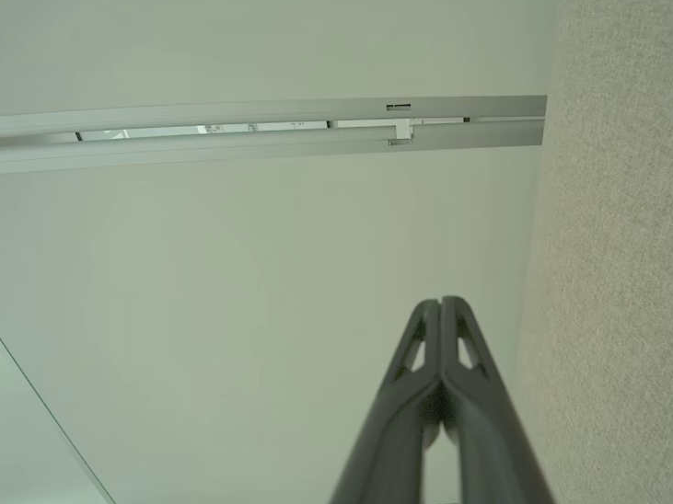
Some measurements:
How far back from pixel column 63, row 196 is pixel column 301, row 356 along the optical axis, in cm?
13.0 cm
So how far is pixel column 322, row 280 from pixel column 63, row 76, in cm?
45.9 cm
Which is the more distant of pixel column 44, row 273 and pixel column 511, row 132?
Pixel column 44, row 273
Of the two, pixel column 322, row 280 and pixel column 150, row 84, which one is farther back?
Pixel column 322, row 280
